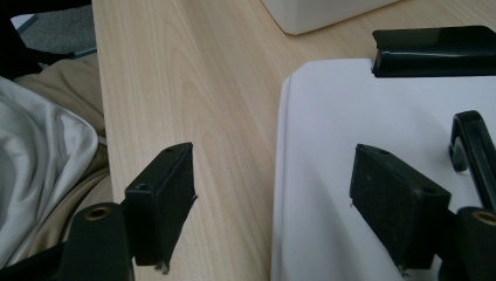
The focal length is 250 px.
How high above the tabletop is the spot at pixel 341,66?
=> It's 0.030 m up.
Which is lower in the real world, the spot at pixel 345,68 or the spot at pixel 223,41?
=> It's the spot at pixel 223,41.
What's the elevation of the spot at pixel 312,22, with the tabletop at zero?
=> Its height is 0.018 m.
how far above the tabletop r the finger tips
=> The tips are 0.058 m up.
